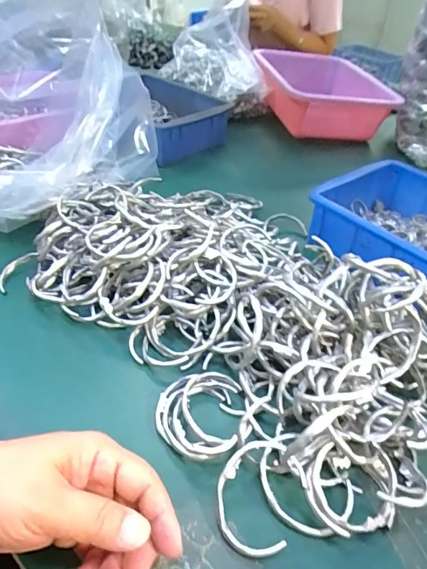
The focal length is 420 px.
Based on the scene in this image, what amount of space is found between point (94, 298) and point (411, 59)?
72.0cm

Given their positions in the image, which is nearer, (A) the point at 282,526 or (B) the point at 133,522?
(B) the point at 133,522

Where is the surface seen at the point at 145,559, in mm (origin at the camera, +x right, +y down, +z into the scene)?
(-37, 149, 228)

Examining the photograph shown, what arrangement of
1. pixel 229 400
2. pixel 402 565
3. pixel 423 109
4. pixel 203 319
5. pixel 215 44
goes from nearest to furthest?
pixel 402 565 → pixel 229 400 → pixel 203 319 → pixel 423 109 → pixel 215 44

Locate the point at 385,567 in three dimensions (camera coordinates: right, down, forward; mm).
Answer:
(109, 179, 265)

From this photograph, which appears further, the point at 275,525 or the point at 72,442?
the point at 275,525

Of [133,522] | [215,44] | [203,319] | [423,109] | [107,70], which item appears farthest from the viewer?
[215,44]

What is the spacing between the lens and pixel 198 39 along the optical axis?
772mm

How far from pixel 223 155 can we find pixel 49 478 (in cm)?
63.1

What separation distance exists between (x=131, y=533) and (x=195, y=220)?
289mm

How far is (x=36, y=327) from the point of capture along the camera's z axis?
16.31 inches

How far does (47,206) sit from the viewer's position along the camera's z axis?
1.541 ft

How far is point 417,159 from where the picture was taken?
0.734 metres

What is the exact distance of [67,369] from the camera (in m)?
0.399

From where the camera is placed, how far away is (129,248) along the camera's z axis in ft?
1.268

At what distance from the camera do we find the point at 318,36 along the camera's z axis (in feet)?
4.326

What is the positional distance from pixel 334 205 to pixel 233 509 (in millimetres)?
327

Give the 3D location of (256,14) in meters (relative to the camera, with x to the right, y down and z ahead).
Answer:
(0.124, -0.785, 1.216)

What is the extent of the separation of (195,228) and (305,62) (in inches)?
25.23

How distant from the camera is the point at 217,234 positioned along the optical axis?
42.9 centimetres

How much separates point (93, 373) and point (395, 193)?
47.3 centimetres

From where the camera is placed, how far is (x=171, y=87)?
79.5cm

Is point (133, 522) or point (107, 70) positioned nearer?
point (133, 522)
